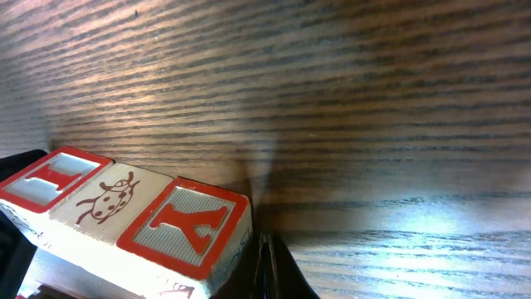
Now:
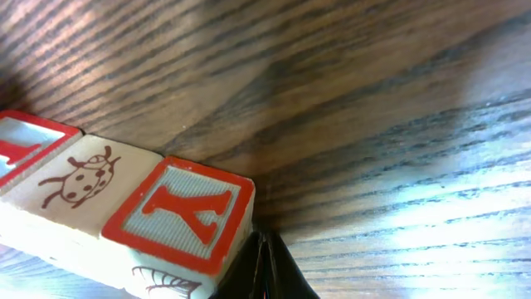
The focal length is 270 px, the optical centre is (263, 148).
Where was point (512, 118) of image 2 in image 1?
[451, 248]
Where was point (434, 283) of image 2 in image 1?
out of view
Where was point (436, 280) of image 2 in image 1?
out of view
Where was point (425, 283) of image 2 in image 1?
out of view
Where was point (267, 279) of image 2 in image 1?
on the gripper
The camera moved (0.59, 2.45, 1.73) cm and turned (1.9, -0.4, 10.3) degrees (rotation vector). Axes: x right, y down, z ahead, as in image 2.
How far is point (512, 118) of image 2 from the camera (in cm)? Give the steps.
Match in image 1: (451, 248)
Lens distortion: small
Without the rotation = (451, 248) rotated by (-1.9, 0.4, -10.3) degrees = (472, 223)
Parallax in y = 223 - 118 = 105 px
Pixels from centre = 223 - 148 = 75 px
Depth = (focal length * move down - pixels from centre * move ahead) / parallax = (270 * 2.45 - 75 * 1.73) / 105 = (661.5 - 129.75) / 105 = 531.75 / 105 = 5.1 cm
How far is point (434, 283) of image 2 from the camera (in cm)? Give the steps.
Match in image 1: out of view, so can't triangulate
Depth ≈ 8.6 cm
